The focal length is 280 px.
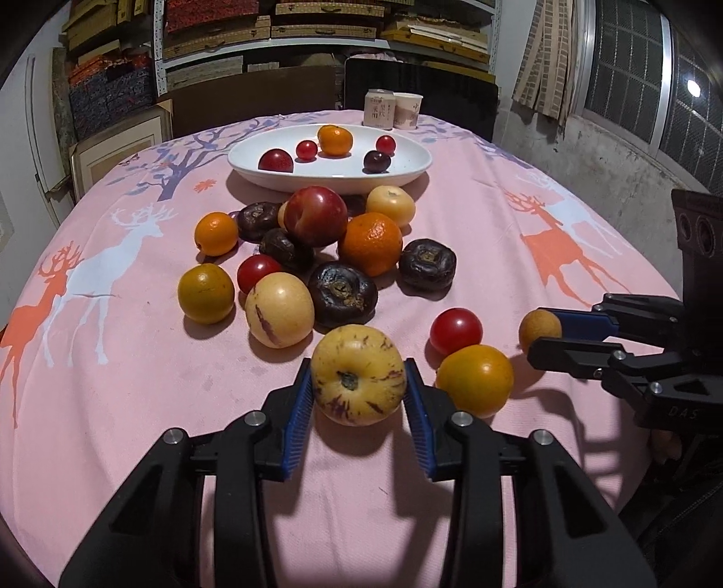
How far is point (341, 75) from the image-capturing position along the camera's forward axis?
1.10 meters

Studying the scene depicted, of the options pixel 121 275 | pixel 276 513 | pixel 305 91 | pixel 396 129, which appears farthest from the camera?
pixel 305 91

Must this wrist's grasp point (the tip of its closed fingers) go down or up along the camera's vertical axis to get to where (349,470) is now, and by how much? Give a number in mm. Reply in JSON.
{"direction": "down", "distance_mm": 42}

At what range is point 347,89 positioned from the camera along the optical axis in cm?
106.8

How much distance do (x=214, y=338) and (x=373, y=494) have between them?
125 millimetres

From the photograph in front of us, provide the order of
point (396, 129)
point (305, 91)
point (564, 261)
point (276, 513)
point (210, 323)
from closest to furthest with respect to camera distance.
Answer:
1. point (276, 513)
2. point (210, 323)
3. point (564, 261)
4. point (396, 129)
5. point (305, 91)

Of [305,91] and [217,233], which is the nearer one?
[217,233]

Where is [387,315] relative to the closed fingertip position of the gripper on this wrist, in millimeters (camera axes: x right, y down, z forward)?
(19, -24, 43)

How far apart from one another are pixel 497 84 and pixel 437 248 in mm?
1943

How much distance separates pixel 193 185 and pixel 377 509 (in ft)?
1.27

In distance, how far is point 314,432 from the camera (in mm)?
119

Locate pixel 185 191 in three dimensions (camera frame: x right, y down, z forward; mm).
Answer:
(-221, -137, 290)

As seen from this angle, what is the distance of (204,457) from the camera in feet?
0.20

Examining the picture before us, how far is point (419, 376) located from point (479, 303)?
0.10 metres

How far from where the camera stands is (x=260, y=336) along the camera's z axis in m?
0.14

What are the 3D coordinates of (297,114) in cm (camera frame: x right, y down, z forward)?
(-15.2, -46.3, 57.9)

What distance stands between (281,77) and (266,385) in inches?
56.60

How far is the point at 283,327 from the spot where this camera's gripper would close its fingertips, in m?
0.04

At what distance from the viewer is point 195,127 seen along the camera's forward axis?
0.98 metres

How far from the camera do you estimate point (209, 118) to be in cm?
98.5

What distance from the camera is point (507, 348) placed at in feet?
0.51

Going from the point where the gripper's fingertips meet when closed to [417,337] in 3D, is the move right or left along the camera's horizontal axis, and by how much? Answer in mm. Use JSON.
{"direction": "right", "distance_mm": 36}

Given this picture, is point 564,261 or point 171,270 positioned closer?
point 171,270

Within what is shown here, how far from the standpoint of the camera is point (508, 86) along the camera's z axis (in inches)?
46.80

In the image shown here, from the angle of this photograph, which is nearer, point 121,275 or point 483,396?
point 483,396

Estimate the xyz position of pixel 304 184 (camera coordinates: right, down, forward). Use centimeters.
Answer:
(-4.8, -10.3, 23.5)

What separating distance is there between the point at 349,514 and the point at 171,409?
104 mm
